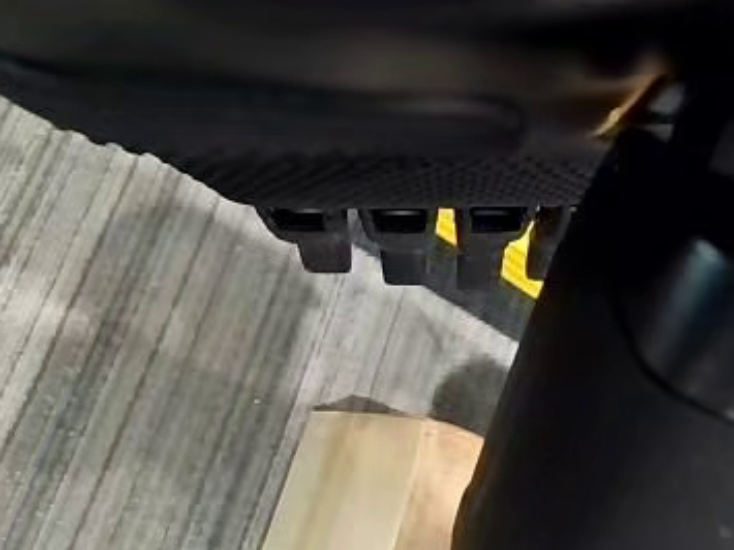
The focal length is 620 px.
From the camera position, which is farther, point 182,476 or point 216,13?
point 182,476

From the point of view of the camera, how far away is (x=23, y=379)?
1.561 feet

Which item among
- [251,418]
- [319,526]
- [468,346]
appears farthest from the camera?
[468,346]

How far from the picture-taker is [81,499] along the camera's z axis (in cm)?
48.0

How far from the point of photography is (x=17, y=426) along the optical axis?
0.471 meters

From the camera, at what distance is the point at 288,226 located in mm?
142

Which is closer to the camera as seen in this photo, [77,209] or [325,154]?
[325,154]

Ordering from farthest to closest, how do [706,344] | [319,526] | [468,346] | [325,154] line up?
[468,346]
[319,526]
[325,154]
[706,344]

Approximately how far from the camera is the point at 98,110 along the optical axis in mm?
69

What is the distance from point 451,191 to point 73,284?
18.24 inches

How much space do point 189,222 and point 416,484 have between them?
0.279 metres

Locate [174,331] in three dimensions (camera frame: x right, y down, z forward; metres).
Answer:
(-0.147, 0.045, 0.512)

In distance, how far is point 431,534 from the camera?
1.260ft

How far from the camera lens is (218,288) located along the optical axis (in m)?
0.528

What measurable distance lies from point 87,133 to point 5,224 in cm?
46.3

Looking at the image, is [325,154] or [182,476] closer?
[325,154]

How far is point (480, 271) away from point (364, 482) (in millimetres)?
318

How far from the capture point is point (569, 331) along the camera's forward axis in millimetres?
63

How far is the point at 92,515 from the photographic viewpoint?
48.1 centimetres

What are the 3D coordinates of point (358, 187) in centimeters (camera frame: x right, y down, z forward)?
(-0.1, -1.2, 9.0)

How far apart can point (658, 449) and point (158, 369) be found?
49.0cm

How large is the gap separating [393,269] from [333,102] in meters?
0.116

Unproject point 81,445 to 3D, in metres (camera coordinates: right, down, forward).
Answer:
(-0.207, 0.127, 0.485)
